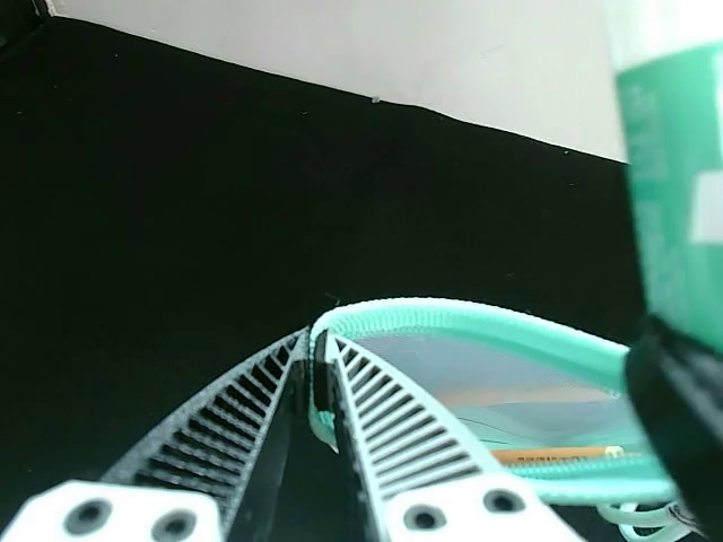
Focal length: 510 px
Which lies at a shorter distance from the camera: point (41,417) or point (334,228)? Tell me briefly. Should be point (41,417).
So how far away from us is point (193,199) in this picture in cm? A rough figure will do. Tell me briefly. Looks like 43 centimeters.
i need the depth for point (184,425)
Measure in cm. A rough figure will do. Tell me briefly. That's 10 centimeters.
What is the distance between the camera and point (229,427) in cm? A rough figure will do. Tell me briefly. 10 centimeters, roughly.
